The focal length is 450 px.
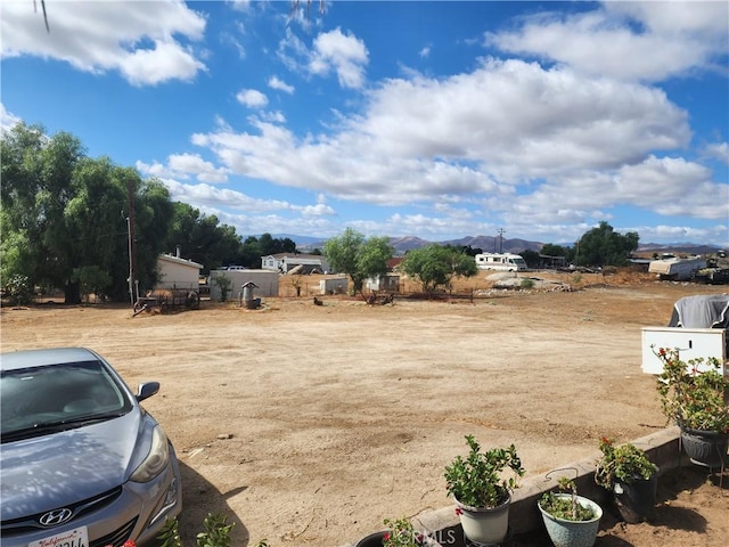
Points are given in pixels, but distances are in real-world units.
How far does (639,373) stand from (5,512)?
10464mm

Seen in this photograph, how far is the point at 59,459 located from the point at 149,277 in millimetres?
30608

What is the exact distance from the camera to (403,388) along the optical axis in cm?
844

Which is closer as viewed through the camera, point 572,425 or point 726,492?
point 726,492

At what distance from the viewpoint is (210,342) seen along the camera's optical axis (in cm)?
1402

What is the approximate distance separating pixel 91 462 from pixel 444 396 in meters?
5.85

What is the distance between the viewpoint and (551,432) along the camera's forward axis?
597cm

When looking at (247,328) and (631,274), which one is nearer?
(247,328)

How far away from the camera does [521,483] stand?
3953 millimetres

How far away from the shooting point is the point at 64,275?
89.4 feet

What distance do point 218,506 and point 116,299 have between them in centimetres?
2968

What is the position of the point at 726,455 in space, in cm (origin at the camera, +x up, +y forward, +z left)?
(-191, 474, -380)

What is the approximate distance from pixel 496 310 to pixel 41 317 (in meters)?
22.8

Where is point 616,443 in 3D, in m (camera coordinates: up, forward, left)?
(-2.03, 5.36, -3.00)

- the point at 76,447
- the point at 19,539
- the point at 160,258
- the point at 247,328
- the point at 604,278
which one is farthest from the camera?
the point at 604,278

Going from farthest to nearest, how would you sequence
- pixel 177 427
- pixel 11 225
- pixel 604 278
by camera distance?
pixel 604 278, pixel 11 225, pixel 177 427

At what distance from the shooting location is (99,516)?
2.80 metres

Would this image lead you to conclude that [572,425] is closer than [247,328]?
Yes

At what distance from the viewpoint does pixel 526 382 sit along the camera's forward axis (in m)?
8.88

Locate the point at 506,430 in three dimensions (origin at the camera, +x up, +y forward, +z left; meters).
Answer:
(-2.11, 6.06, -1.91)

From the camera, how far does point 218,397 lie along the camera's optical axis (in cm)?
778

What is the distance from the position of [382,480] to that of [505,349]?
31.0ft

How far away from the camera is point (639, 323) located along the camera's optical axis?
68.4ft
